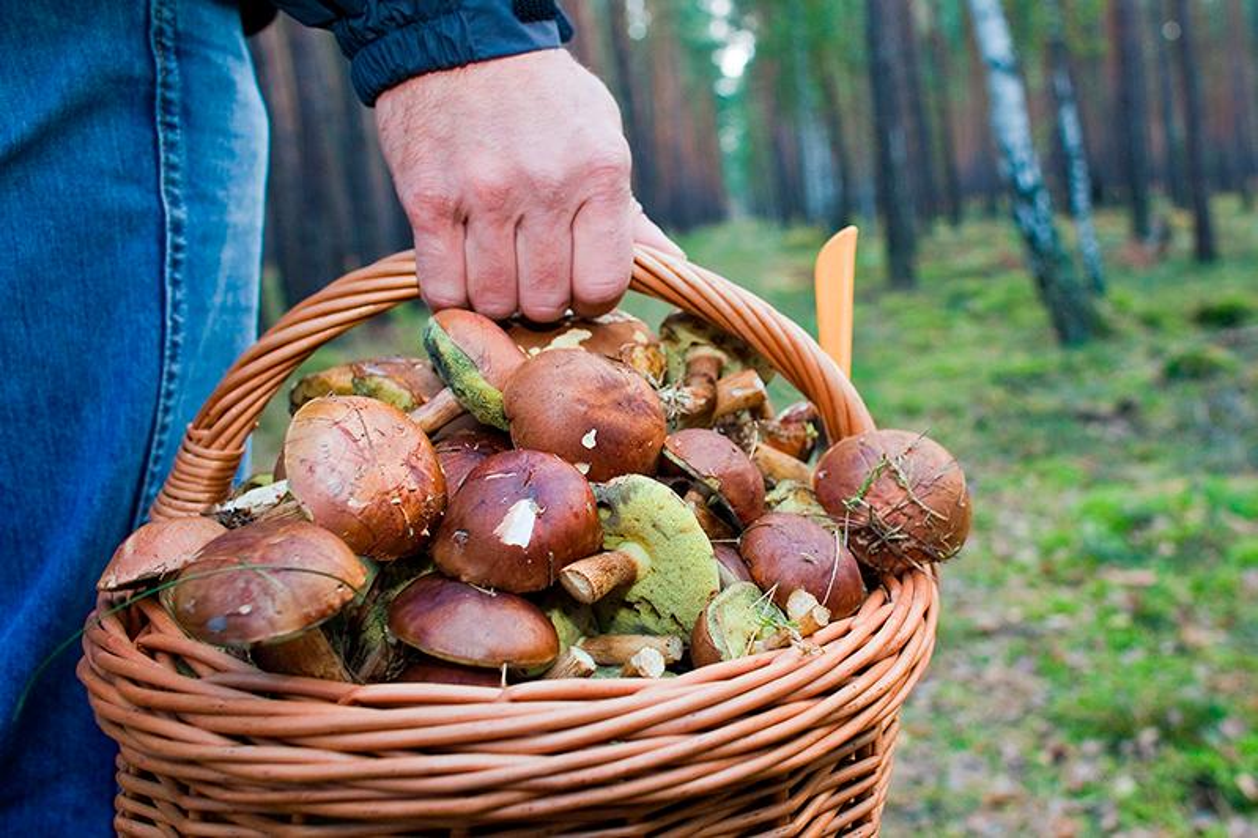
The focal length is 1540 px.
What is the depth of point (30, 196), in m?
0.73
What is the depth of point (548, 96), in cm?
69.9
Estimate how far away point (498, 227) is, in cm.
71.6
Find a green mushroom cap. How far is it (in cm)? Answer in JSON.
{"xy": [655, 556], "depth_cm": 69.2}
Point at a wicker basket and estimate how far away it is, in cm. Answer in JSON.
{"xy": [507, 734], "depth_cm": 56.5}
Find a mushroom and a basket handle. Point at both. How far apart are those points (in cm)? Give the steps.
Mushroom: pixel (270, 594), depth ≈ 56.2 cm
Basket handle: pixel (395, 284), depth ≈ 76.3 cm
Offset in the image plane ≈ 13.1 cm
Depth offset = 76.3 - 56.2 = 20.1 cm
Straight-line distance = √(offset in the image plane² + depth offset²) = √(13.1² + 20.1²) = 24.0 cm
